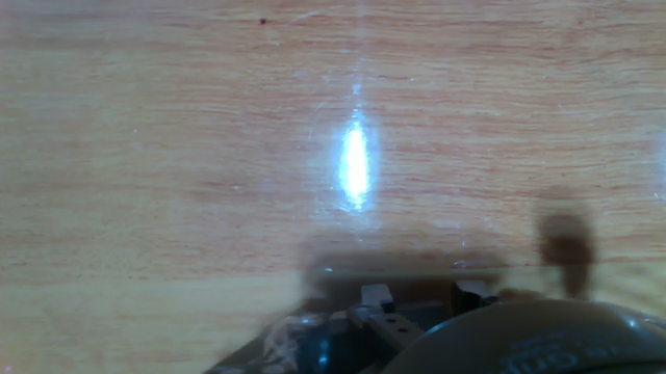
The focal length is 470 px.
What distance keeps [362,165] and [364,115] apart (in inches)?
0.95

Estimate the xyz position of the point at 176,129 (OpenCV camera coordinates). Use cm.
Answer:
(-7.8, -2.9, 22.6)

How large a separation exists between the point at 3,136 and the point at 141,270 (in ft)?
0.30

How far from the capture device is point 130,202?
22.5cm

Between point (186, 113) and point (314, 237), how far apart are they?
0.09 meters

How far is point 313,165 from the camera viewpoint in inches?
8.87

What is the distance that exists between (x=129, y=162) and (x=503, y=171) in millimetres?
178

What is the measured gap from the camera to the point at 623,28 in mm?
229

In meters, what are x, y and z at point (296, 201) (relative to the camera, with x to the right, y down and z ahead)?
(-0.021, 0.005, 0.225)

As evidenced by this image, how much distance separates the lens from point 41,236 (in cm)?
22.4

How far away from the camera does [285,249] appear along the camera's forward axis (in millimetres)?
224

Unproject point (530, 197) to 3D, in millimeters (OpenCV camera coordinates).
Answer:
(91, 4, 225)

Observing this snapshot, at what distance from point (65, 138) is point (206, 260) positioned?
89mm

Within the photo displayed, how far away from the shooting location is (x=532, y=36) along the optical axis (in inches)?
9.00

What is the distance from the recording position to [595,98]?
0.23 m

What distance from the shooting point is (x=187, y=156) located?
0.23 meters

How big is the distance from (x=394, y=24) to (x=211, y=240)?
0.14 metres

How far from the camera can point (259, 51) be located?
22.8 cm
